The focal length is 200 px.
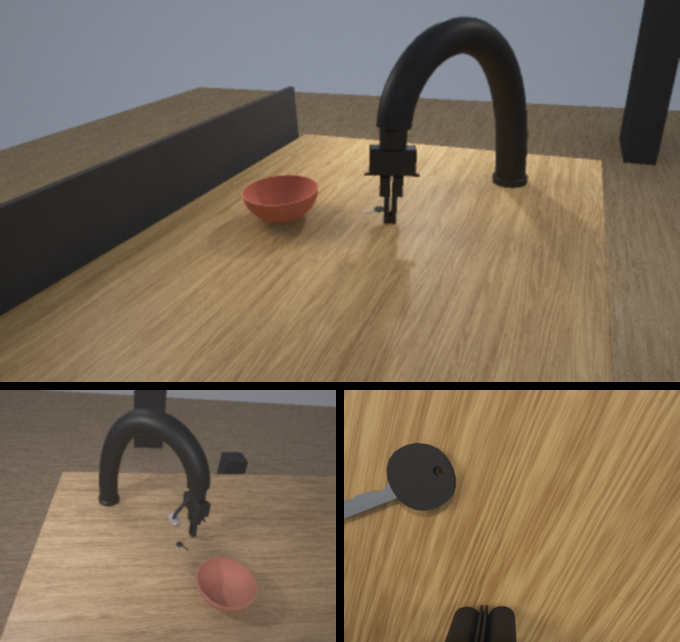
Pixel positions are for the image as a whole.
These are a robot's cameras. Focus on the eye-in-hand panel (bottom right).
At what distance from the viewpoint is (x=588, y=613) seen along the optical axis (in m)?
0.098

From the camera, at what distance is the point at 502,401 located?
0.240 feet

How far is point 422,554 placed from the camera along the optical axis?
9.1 centimetres

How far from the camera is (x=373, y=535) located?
0.089m

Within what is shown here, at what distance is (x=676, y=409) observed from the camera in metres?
0.073

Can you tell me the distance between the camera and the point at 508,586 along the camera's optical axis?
0.095m

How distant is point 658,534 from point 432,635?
0.386 feet

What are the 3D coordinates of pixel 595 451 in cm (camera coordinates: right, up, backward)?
(3.2, 2.5, -7.7)

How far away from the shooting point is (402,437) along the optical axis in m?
0.077

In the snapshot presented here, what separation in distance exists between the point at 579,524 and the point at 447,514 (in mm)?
56

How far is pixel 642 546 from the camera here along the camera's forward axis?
0.288 ft

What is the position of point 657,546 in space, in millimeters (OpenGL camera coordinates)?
(63, -13, -88)

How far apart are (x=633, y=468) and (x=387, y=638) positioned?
0.465 ft

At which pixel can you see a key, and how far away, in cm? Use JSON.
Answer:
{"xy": [411, 481], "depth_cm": 7.9}

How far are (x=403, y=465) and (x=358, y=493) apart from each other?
0.025 metres
